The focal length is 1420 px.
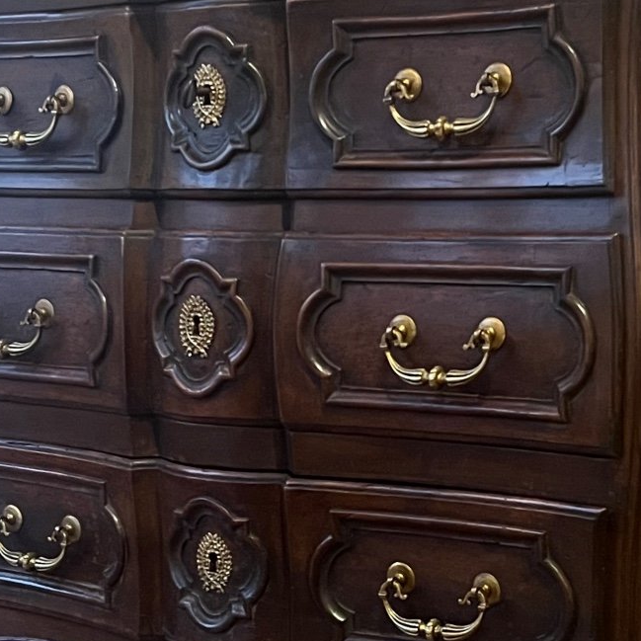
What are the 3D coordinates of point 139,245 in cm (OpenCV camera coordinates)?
(-20, -8, 161)

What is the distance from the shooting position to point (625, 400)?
1.31 m

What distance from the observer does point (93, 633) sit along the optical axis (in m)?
1.73

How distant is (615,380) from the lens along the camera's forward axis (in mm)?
1313

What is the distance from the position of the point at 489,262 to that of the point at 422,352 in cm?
12

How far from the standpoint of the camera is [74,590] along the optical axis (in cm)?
172

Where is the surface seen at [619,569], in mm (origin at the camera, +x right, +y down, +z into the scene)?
(289, 240, 1344)

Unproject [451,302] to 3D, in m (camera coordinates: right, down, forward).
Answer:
(0.13, -0.02, 1.41)

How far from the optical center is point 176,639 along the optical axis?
164 cm

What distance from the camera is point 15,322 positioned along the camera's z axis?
1.72 metres

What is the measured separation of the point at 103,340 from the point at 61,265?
107 millimetres

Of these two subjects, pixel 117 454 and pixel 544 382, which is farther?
pixel 117 454

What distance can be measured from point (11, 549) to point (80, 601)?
120 millimetres

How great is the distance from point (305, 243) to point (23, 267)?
40 centimetres

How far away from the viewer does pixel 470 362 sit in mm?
1405

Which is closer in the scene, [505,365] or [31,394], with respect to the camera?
[505,365]

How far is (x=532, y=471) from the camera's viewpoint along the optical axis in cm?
139

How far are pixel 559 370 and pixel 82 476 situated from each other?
2.07 feet

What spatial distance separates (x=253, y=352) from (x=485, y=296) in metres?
0.28

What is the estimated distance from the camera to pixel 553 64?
1.34 metres
